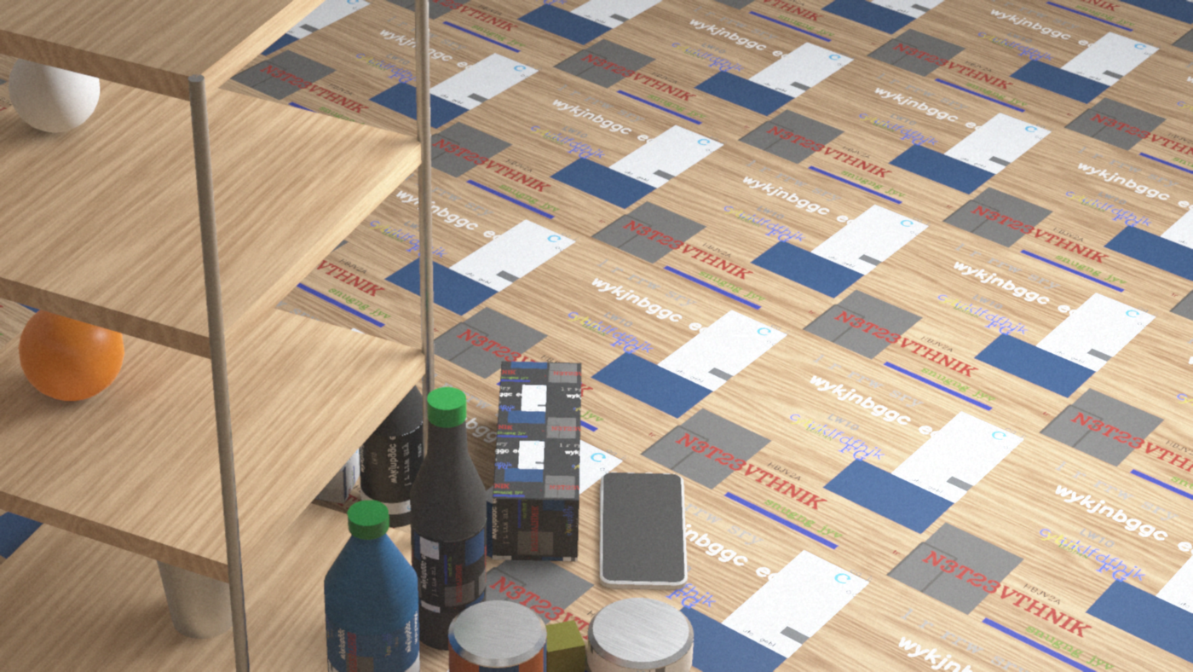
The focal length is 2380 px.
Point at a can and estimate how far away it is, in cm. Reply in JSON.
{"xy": [639, 638], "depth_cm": 189.4}
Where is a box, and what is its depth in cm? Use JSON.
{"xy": [538, 462], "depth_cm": 202.7}
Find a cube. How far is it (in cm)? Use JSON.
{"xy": [565, 648], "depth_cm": 188.8}
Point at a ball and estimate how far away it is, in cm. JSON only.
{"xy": [52, 95], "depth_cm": 174.7}
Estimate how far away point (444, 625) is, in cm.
191.3
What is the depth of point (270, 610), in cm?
193.7
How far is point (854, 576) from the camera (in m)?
2.018
